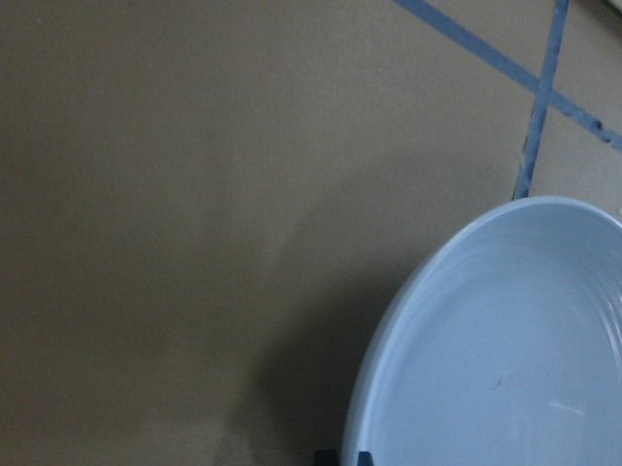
[request] Can you estimate how far the surface at x=305, y=121 is from the surface at x=565, y=253? (in cm) Roughly is fine. Leave out the unit.
[reply] 14
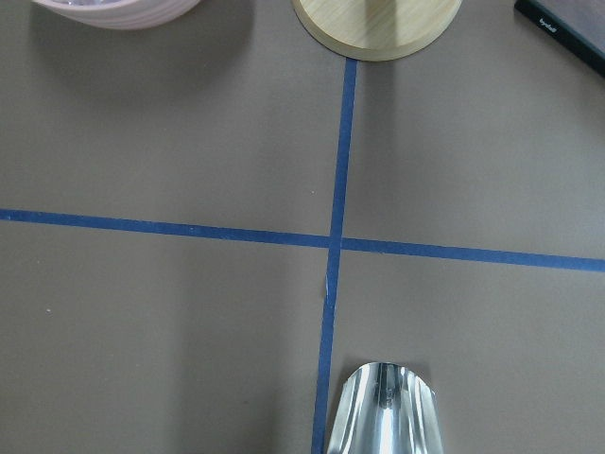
[request] Can you estimate how far the surface at x=64, y=424 is from the surface at x=133, y=143? (in cm) Roughly is fine. Leave out the unit.
[reply] 25
